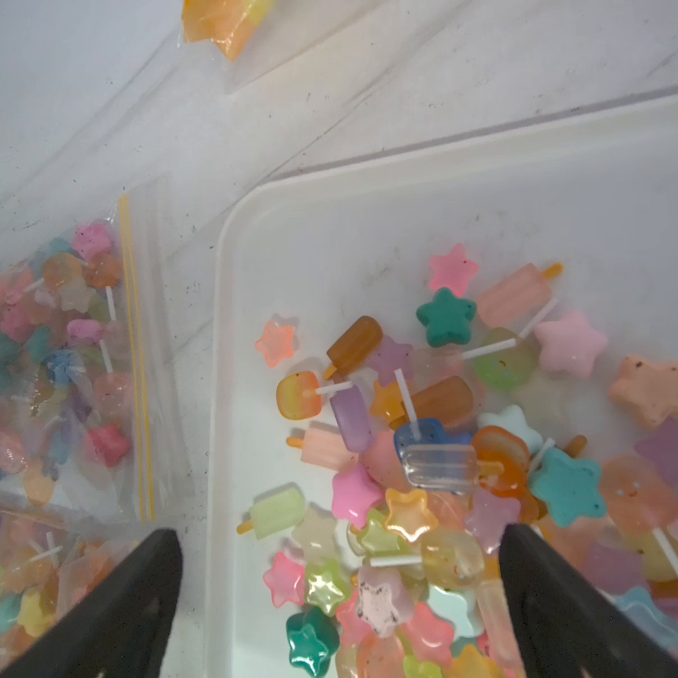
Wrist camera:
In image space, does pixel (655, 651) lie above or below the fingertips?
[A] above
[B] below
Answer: B
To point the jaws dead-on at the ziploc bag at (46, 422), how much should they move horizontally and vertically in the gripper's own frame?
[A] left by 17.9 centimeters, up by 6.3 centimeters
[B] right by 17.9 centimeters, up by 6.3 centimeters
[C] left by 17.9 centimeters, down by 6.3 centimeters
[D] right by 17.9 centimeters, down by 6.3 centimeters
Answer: C
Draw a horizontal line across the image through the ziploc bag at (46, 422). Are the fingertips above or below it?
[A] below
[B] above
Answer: A
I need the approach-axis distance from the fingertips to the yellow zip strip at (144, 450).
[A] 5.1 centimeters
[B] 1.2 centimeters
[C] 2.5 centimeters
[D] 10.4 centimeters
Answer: D
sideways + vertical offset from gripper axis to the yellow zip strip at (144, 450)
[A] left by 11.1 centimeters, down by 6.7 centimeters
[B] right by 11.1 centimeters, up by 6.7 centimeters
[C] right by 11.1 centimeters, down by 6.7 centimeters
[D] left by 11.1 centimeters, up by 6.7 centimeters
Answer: A
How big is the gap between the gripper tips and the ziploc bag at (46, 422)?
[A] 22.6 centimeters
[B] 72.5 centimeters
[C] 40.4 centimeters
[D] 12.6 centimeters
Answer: A
